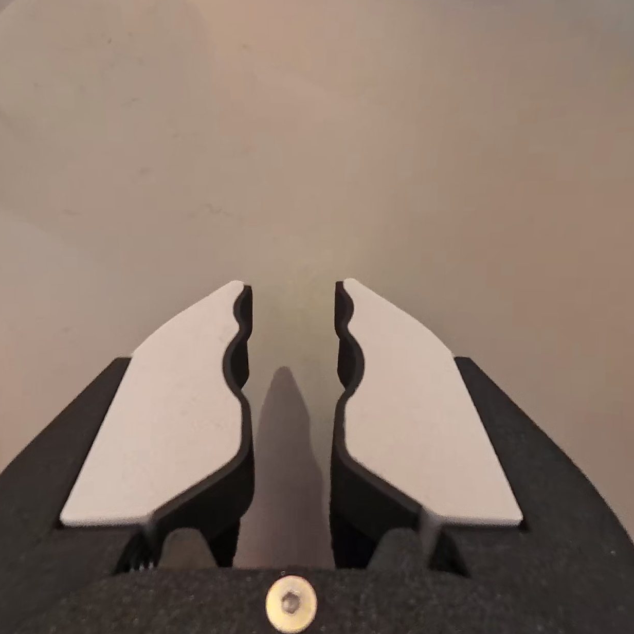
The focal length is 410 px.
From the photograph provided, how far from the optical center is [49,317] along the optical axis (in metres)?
0.20

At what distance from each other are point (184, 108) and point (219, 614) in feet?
0.83

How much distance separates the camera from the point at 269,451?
16.3cm

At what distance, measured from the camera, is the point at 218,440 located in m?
0.07

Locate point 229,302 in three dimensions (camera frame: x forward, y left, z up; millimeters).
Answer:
(112, 24, 4)

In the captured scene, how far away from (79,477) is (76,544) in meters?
0.01

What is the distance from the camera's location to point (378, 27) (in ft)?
0.77

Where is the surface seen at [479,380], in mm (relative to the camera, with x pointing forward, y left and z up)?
(89, -34, -13)

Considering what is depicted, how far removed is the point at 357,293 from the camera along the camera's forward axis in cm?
11.7

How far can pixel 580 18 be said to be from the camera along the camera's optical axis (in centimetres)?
21.5

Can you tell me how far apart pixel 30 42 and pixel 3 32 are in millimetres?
32

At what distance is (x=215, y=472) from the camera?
68 mm

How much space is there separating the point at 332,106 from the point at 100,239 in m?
0.14

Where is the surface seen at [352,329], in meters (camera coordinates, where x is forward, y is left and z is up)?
(0.102, -0.008, -0.003)

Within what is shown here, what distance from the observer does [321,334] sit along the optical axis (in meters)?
0.18

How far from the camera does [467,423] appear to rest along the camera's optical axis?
0.08 m
